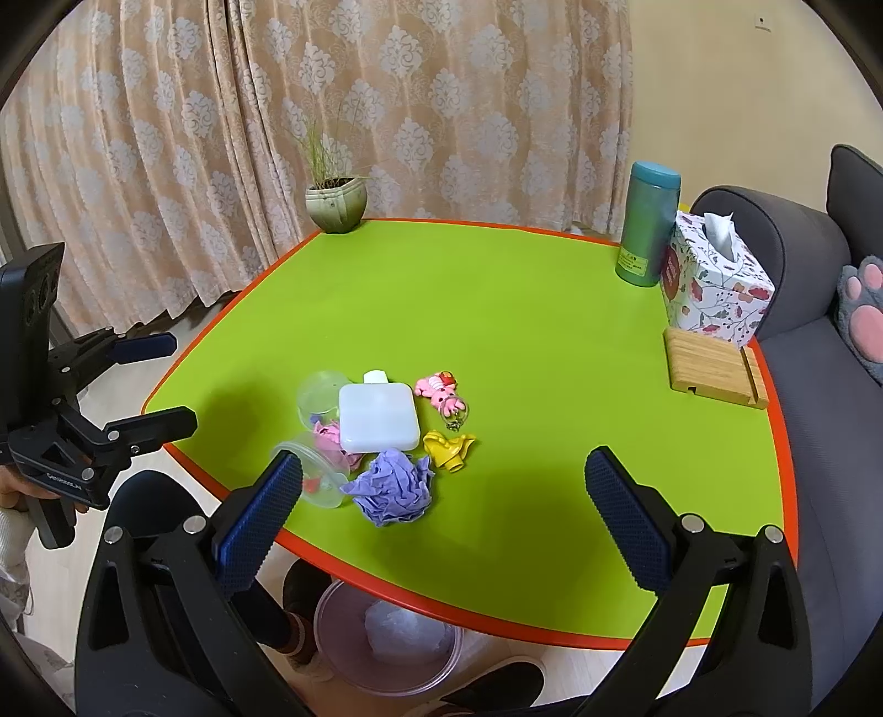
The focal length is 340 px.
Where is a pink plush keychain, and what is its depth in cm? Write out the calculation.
Pixel: (440, 386)
Edges: (426, 377), (466, 417)
Span in the image = √((466 − 426)² + (417 − 377)²) = 57 px
True span ≈ 4.7 cm
Depth = focal length × true span / span in the image = 340 × 4.7 / 57 = 28.0 cm
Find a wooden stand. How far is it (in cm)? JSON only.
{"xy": [709, 367], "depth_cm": 26.2}
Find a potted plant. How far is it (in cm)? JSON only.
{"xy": [335, 197], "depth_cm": 49.5}
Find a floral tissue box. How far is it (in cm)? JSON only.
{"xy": [712, 294], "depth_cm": 25.9}
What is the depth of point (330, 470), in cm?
20.8
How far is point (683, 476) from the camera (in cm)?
20.8
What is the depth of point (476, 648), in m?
0.450
